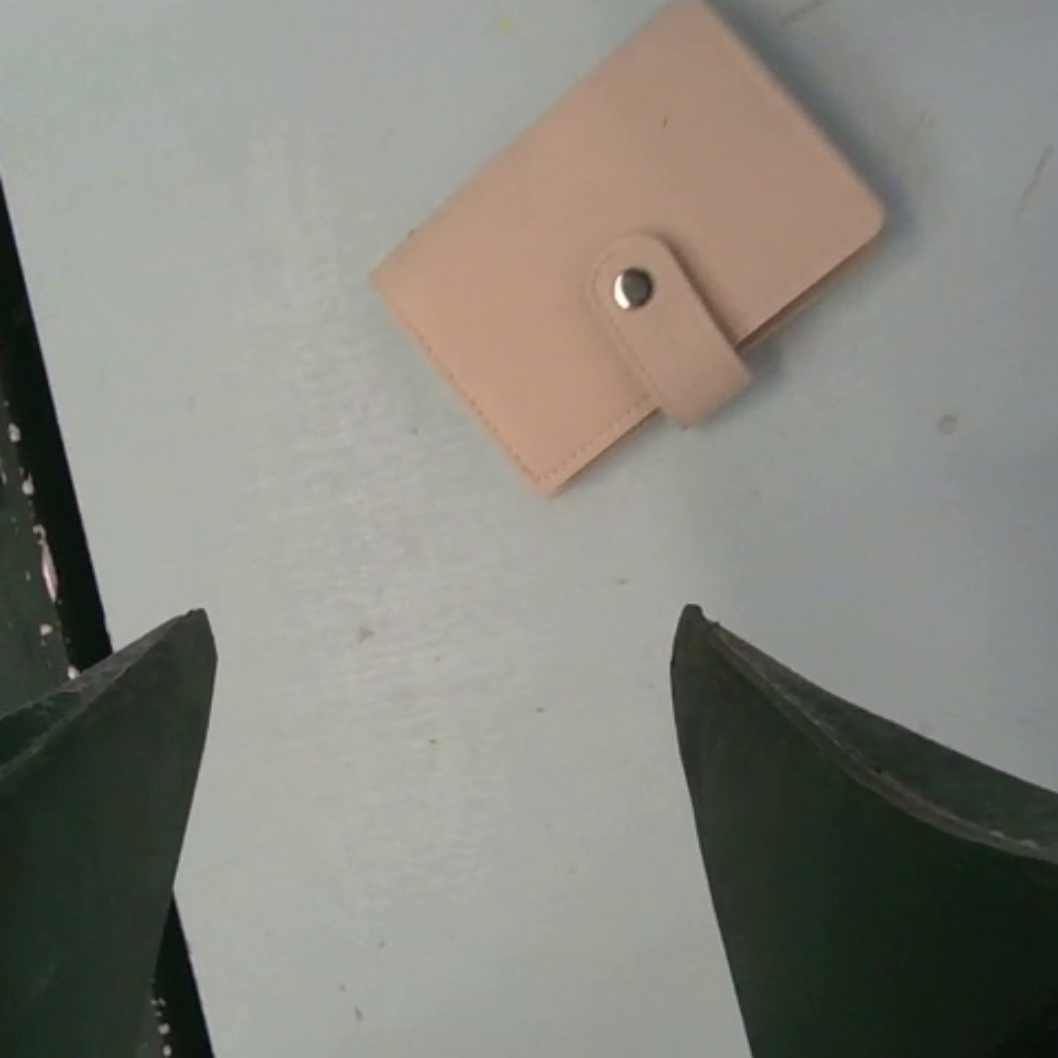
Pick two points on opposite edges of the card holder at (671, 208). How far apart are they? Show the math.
Physical size ≈ 10.3 cm
Opposite edges: (471, 405), (802, 111)
Size in pixels = √((802 - 471)² + (405 - 111)²) = 443 px
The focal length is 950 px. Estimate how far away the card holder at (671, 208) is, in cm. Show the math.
Distance from the camera = focal length · physical size / size in pixels = 950 · 10.3 / 443 = 22.1 cm
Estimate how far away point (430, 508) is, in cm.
26.7
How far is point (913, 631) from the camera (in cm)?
23.1
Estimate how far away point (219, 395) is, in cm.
28.4
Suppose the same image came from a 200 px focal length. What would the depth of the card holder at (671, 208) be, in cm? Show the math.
Distance from the camera = focal length · physical size / size in pixels = 200 · 10.3 / 443 = 4.7 cm
